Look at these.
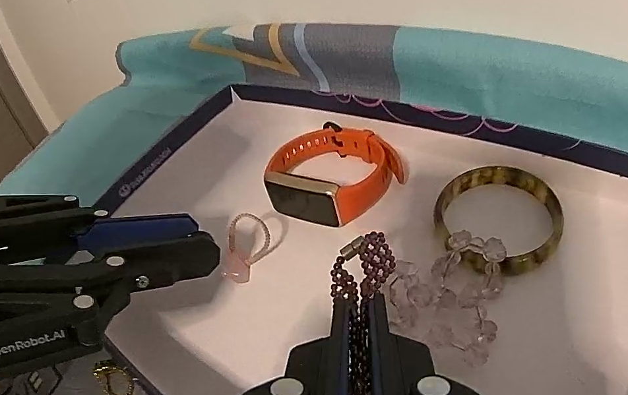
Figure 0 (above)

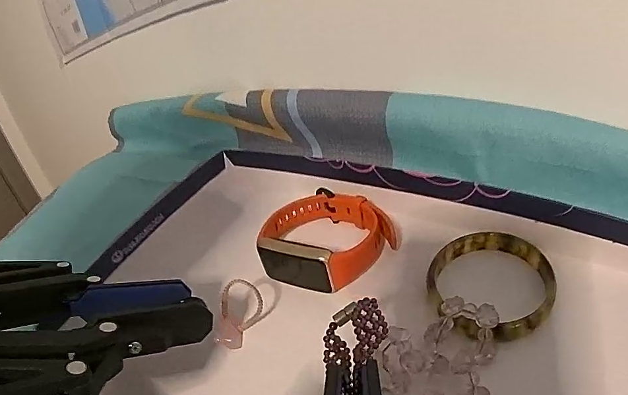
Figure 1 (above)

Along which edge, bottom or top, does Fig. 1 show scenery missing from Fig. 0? top
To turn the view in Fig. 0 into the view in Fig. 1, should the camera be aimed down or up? up
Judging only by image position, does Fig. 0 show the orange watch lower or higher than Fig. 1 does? higher
